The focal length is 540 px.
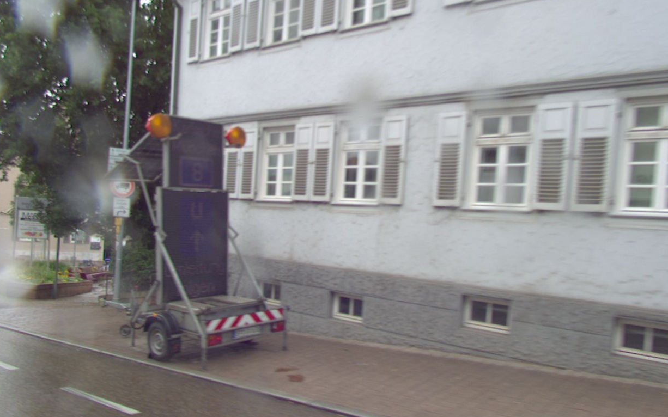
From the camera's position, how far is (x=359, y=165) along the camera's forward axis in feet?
30.7

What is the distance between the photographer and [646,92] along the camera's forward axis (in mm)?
6840

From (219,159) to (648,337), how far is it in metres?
6.34

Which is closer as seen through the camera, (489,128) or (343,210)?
(489,128)

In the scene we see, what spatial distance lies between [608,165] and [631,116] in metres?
0.63

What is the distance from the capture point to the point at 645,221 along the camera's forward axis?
6652 millimetres

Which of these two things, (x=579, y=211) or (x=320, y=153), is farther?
(x=320, y=153)

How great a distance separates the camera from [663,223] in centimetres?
656

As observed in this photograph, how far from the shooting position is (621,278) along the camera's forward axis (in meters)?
6.76

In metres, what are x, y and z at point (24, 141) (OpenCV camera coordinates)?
(-9.11, -1.93, 15.66)

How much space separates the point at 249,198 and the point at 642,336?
6996 millimetres

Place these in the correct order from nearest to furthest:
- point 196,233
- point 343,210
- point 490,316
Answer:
point 490,316 < point 196,233 < point 343,210

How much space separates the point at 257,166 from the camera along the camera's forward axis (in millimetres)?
10662

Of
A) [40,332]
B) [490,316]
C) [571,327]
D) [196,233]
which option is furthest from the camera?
[40,332]

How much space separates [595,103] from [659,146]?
90 cm

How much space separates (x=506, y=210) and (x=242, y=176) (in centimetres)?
533

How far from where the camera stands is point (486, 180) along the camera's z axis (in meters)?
8.03

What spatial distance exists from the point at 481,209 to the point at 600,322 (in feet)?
6.84

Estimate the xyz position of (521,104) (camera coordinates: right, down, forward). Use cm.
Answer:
(258, -139, 776)

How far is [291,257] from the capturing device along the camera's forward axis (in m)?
10.0

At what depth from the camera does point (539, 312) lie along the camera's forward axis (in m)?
7.27

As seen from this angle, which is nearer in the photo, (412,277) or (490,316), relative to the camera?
(490,316)

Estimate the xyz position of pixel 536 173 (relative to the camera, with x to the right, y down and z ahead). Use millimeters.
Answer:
(2714, -452, 7497)
